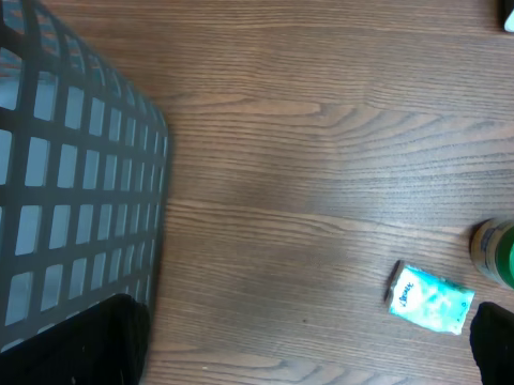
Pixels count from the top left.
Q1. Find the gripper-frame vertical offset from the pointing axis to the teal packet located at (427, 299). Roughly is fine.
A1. Down: 17 centimeters.

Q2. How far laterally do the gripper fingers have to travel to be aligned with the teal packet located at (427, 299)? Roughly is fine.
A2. Right: 12 centimeters.

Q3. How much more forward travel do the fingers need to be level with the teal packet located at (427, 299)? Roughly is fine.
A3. 19 centimeters.

